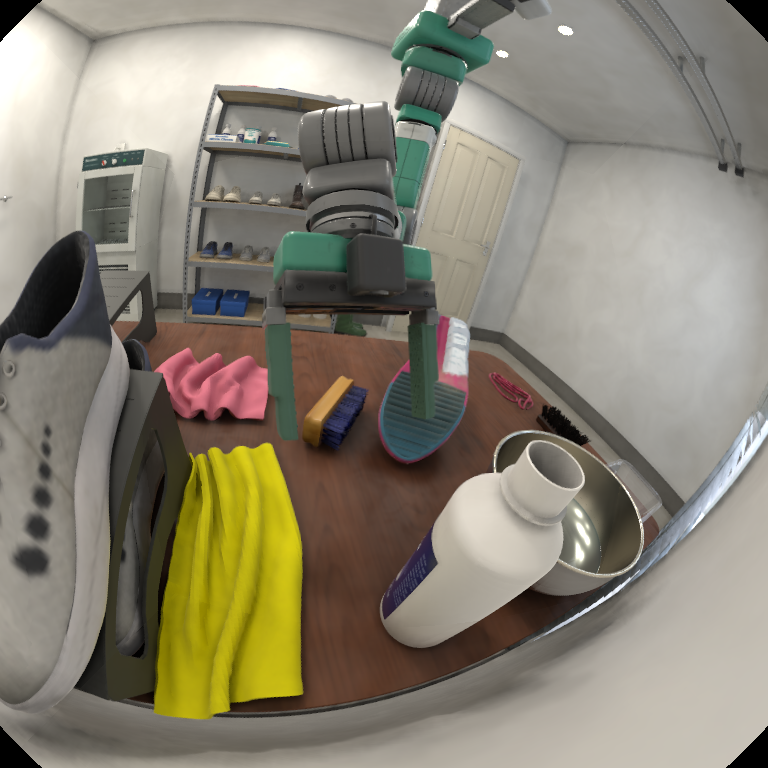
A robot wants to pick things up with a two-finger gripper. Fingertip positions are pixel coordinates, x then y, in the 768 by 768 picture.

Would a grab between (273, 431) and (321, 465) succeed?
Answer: No

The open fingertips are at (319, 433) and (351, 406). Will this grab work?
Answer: No

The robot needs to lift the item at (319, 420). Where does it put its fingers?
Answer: [[303, 408], [365, 438]]

